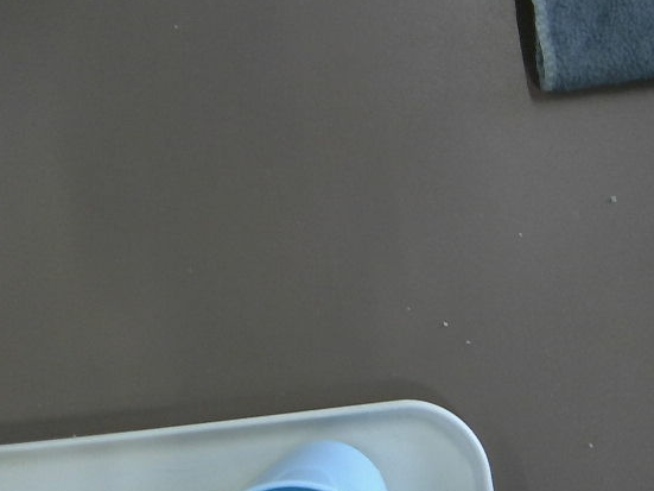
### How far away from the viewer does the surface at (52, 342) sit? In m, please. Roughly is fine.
It's roughly 0.28 m from the lens.

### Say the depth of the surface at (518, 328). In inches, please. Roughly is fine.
About 10 in.

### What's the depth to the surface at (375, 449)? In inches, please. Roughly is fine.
10 in from the camera.

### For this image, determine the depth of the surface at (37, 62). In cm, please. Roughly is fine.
Roughly 29 cm.

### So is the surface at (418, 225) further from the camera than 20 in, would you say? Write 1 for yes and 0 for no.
0

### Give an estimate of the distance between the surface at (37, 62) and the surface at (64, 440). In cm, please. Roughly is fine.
About 20 cm.

